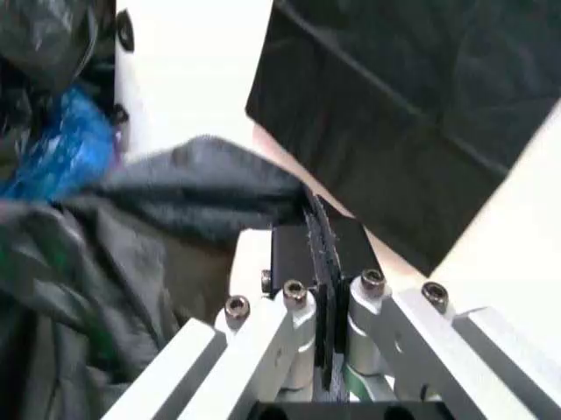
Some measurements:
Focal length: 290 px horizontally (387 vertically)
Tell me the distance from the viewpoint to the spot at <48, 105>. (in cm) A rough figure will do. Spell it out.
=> Fifty-five centimetres.
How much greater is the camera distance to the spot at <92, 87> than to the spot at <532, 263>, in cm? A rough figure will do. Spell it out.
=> Thirty-eight centimetres.
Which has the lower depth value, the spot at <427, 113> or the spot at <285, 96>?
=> The spot at <427, 113>.
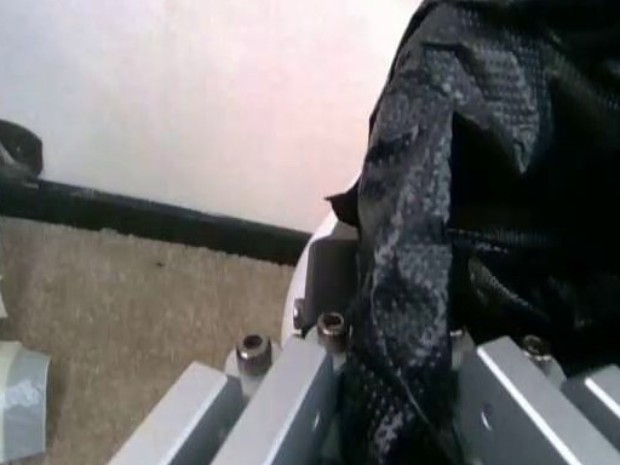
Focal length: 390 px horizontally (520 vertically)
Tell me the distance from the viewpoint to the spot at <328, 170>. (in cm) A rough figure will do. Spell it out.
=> Fifty centimetres.
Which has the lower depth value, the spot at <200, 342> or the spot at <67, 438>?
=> The spot at <67, 438>.
